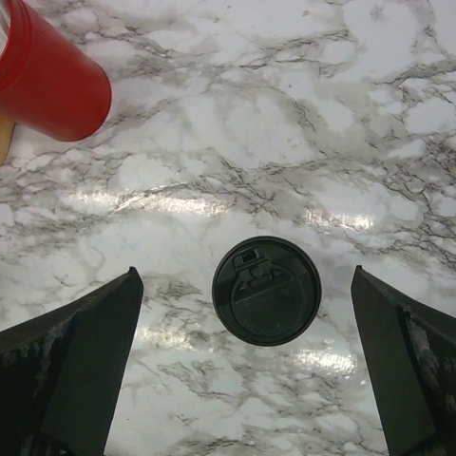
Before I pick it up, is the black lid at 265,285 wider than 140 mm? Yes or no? no
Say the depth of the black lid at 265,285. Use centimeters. ~29.8 cm
